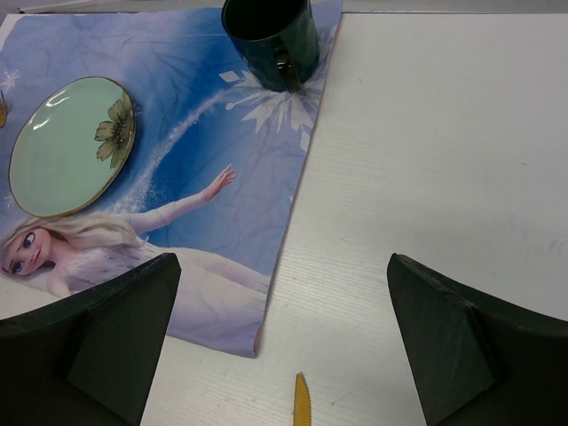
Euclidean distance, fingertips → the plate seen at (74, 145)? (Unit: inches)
17.1 inches
